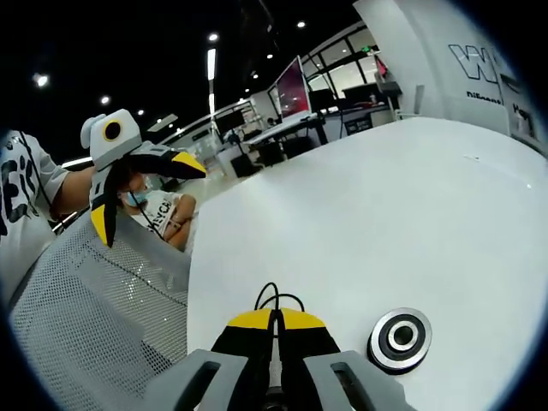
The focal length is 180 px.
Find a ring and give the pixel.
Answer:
[386, 335]

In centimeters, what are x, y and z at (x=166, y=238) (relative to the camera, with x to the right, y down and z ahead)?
(-49.1, 9.1, 70.4)

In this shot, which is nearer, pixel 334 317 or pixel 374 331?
pixel 374 331

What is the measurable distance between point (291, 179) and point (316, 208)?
0.165 m

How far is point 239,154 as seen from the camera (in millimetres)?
3373

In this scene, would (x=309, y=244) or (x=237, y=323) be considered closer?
(x=237, y=323)

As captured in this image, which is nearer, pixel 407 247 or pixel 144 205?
pixel 407 247

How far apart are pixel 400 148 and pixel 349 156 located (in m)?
0.140

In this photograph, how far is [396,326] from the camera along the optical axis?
7.6cm

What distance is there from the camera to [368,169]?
0.311 m

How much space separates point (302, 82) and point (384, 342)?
67.9 centimetres

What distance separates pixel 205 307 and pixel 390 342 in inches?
7.05

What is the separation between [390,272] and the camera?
129mm

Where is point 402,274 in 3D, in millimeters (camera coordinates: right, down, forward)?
(108, 48, 122)

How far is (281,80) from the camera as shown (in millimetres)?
656

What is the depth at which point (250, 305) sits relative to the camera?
0.160m

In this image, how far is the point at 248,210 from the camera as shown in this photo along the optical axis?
0.349 metres

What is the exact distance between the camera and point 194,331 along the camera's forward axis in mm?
147
